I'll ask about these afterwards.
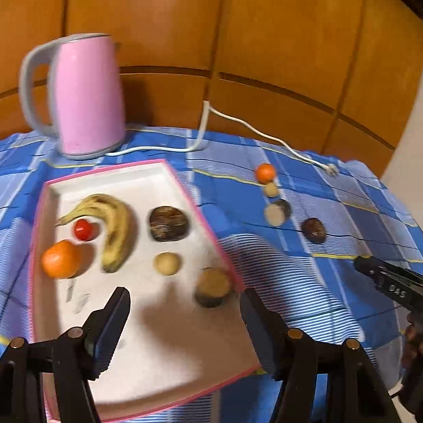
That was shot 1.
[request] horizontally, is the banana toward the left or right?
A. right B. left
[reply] B.
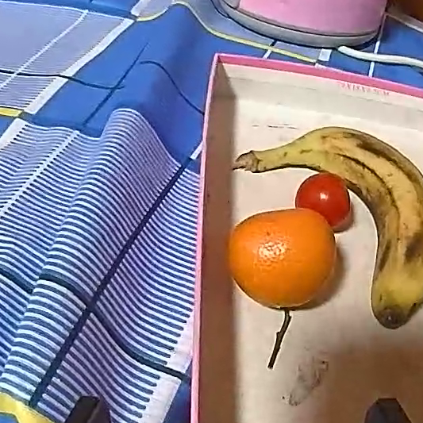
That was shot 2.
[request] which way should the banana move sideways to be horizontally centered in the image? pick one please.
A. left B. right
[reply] A.
